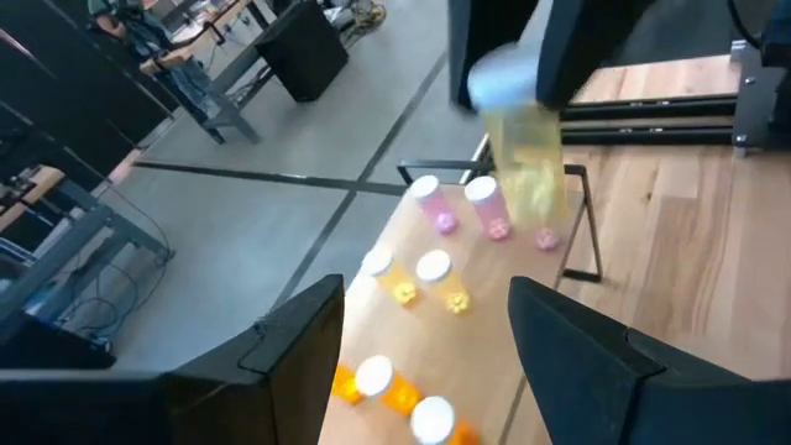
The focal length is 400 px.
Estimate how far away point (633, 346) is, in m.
0.067
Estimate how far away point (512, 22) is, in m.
0.148
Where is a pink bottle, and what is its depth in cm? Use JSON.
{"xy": [424, 190], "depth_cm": 36.7}
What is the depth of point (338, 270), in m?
1.957
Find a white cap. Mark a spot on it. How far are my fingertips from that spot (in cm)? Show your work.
Where the fingertips would meet: pixel (435, 296), depth ≈ 11.0 cm
White cap: pixel (433, 422), depth ≈ 23.1 cm
Ahead = object depth − fingertip depth = 23.1 − 11.0 = 12.1 cm
Right of the fingertips ≈ 1.0 cm
Down from the fingertips ≈ 9.5 cm
Straight-line distance = √(ahead² + right² + down²) = √(12.1² + 1.0² + 9.5²) = 15.4 cm
